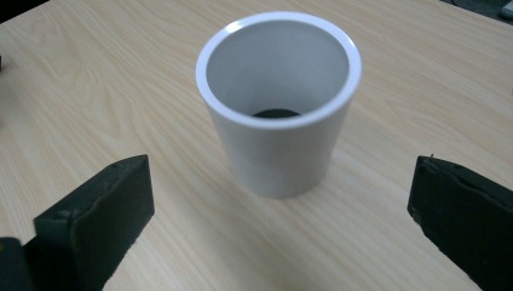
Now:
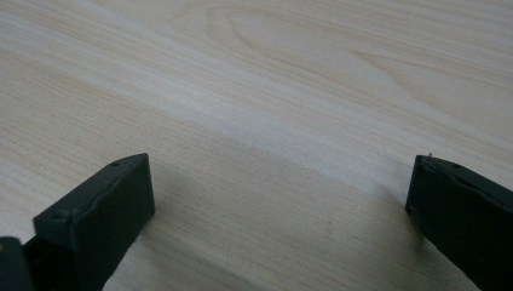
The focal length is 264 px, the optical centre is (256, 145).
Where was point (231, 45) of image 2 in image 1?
out of view
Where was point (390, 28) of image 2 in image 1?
out of view
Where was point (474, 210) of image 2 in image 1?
on the gripper
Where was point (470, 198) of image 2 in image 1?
on the gripper
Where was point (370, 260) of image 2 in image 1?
out of view
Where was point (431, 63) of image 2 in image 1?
out of view
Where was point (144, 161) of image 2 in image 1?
on the gripper
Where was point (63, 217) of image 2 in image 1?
on the gripper
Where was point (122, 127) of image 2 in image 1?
out of view
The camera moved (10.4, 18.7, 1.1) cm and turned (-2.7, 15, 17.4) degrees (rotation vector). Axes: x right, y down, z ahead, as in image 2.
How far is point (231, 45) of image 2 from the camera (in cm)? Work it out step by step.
Match in image 1: out of view, so can't triangulate
Depth by eye ≈ 13.6 cm
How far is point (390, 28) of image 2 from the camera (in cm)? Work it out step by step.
Match in image 1: out of view, so can't triangulate
Depth by eye ≈ 14.2 cm
